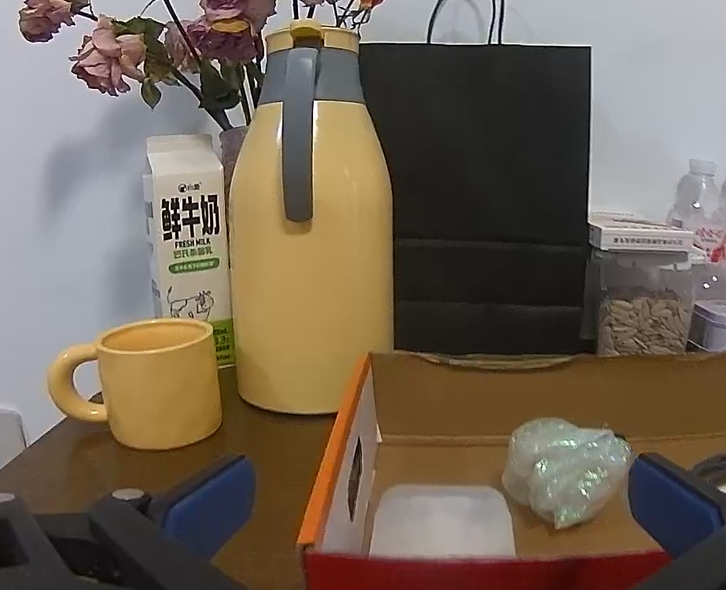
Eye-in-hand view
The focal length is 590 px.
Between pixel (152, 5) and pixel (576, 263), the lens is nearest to pixel (576, 263).
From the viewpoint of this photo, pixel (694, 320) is 570 mm away.
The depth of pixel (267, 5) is 477 mm.
